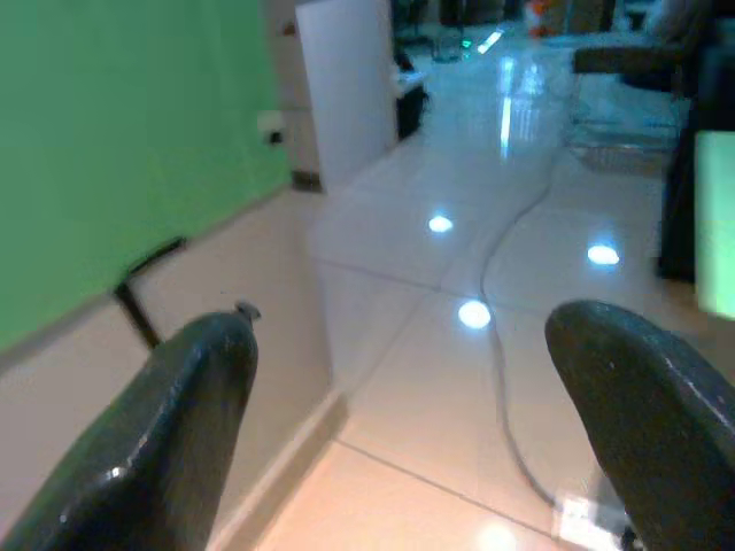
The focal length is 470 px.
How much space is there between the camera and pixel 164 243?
0.498 metres

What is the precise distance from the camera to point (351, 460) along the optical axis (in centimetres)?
90.9

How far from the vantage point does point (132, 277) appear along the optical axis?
1.561 feet

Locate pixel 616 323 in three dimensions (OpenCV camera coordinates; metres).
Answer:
(0.044, 0.008, 0.083)

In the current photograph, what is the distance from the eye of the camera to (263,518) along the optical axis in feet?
2.627

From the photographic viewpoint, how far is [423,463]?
89.2 centimetres

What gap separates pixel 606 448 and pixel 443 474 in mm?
863

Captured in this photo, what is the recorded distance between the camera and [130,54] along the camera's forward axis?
41.6 centimetres

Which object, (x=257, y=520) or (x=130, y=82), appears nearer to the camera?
(x=130, y=82)

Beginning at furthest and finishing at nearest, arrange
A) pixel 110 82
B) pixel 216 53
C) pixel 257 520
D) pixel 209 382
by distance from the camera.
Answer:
pixel 257 520 > pixel 216 53 > pixel 110 82 > pixel 209 382

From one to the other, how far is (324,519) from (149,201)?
0.635 meters

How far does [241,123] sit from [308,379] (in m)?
0.470

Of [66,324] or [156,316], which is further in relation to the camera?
[156,316]

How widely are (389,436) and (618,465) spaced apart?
909mm

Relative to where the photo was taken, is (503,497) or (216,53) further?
(503,497)

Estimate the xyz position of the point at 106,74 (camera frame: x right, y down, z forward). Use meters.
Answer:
(-0.229, -0.175, 0.402)

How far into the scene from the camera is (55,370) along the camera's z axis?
1.421ft

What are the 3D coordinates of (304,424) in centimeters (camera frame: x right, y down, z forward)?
(-12.4, 27.5, 86.8)

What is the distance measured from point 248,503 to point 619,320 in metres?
0.818

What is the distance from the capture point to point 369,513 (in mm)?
829

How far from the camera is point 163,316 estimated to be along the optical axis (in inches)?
20.50

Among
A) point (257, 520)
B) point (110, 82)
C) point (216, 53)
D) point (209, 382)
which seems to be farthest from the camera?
point (257, 520)

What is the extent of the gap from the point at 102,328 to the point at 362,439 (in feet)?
1.992
